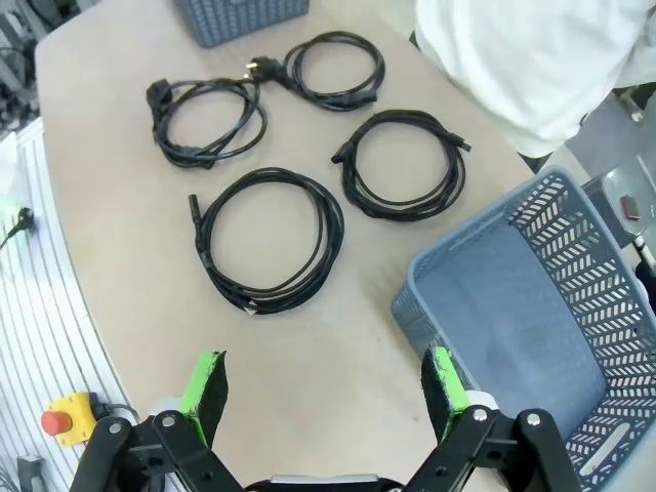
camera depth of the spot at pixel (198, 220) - 16 inches
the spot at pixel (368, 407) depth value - 15 inches
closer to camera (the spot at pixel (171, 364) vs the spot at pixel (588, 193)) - The spot at pixel (171, 364)
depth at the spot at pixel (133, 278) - 16 inches
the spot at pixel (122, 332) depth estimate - 15 inches
